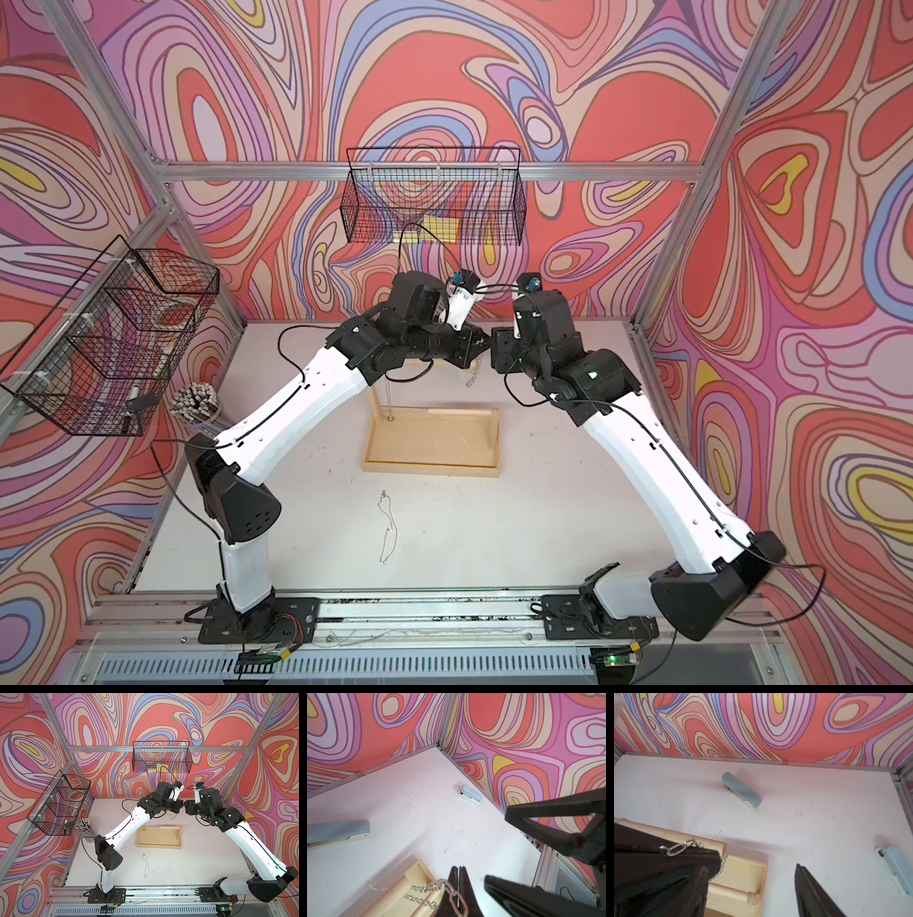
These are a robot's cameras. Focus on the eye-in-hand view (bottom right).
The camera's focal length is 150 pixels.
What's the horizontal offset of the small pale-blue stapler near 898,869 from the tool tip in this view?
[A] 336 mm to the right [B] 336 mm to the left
A
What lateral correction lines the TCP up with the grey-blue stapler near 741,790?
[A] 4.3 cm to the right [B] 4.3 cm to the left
B
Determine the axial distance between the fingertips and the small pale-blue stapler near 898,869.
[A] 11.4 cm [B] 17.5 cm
B
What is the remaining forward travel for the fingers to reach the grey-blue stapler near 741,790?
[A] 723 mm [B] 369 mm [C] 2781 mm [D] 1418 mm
B
